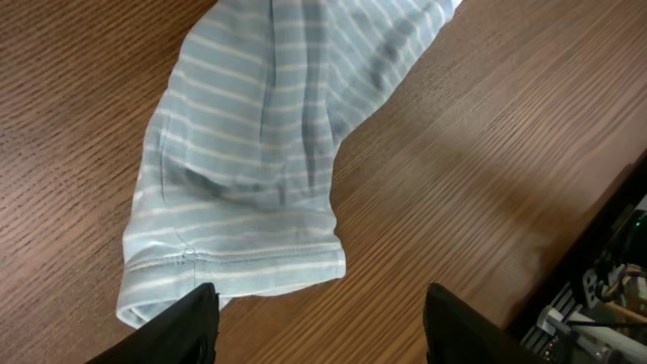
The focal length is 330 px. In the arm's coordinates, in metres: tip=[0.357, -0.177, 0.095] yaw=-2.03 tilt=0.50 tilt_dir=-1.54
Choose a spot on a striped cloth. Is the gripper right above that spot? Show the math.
Striped cloth: at (293, 66)
Where the gripper would land: (251, 214)
Error right in the image ≈ 0.032 m
Error up in the image ≈ 0.076 m
Image right, in the arm's axes = (cos(yaw), sin(yaw)) = (cos(-2.03), sin(-2.03)) = (-0.443, -0.896)
Image up, in the arm's axes = (-sin(yaw), cos(yaw)) = (0.896, -0.443)
Move = error right × image right + error up × image up = 0.032 × (-0.443, -0.896) + 0.076 × (0.896, -0.443) = (0.054, -0.062) m
New position = tip + move = (0.357, -0.177) + (0.054, -0.062) = (0.411, -0.239) m
Distance to move = √(0.054² + (-0.062)²) = 0.082 m
Lined up (within 0.02 m)? 0.082 ≥ 0.02, so no
